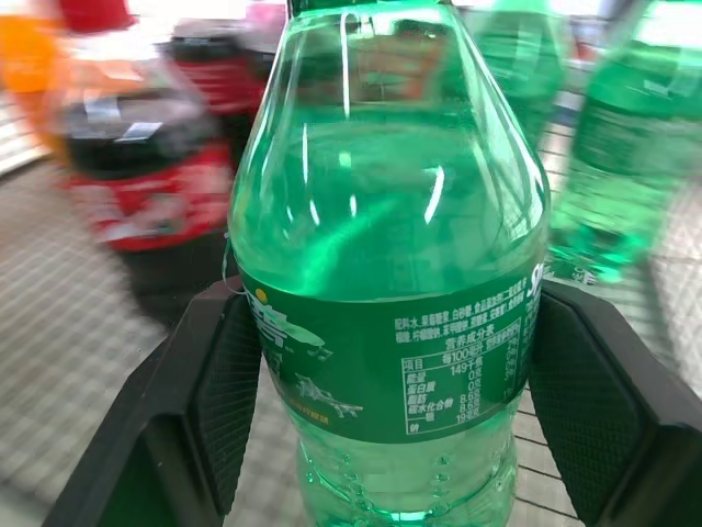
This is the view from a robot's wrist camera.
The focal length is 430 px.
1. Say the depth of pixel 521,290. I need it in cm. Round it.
7 cm
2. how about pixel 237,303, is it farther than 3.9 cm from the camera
Yes
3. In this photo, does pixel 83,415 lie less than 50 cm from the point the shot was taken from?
Yes
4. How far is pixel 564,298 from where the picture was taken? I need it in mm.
78 mm
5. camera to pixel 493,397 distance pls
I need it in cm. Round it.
8 cm
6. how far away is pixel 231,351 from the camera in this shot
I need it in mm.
73 mm
